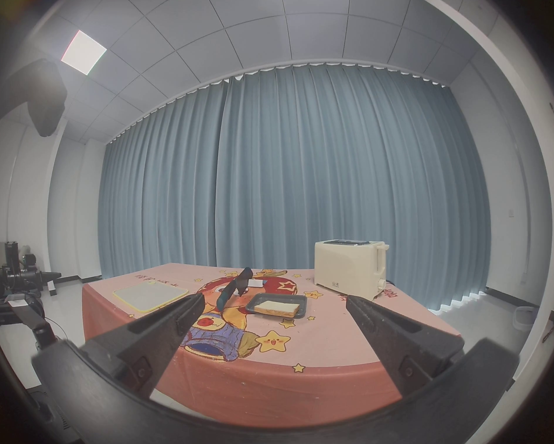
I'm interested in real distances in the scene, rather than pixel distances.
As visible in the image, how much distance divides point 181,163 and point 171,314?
1.859 metres

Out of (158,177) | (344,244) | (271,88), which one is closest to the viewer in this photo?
(344,244)

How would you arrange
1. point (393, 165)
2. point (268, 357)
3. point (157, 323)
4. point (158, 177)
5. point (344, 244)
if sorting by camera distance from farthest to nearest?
point (158, 177) → point (393, 165) → point (344, 244) → point (268, 357) → point (157, 323)

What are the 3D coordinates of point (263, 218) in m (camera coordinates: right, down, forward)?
(-0.115, -0.026, 1.286)

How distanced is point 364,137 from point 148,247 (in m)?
2.687

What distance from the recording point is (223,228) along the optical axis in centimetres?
133.8

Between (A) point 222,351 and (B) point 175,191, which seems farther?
(B) point 175,191

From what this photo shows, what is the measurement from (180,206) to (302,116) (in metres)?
1.526

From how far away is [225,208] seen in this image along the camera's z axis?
134.6 centimetres

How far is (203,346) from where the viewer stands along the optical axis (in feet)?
0.722

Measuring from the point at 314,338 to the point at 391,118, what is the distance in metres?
1.874

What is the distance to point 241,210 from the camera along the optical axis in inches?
52.46

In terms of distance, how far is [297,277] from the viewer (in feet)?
2.016

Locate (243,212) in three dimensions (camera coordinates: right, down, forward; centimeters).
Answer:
(-29.6, -8.2, 133.7)

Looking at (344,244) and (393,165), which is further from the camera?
(393,165)

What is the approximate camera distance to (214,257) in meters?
1.351

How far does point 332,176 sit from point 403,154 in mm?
775

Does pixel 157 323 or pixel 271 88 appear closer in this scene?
pixel 157 323

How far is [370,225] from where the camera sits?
1.158 m

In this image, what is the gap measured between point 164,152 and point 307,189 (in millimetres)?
1765

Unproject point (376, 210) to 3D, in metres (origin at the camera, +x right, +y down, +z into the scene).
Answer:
(0.845, -0.101, 1.152)

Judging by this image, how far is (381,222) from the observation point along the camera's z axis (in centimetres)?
114.7

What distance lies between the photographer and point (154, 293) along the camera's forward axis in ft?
1.340
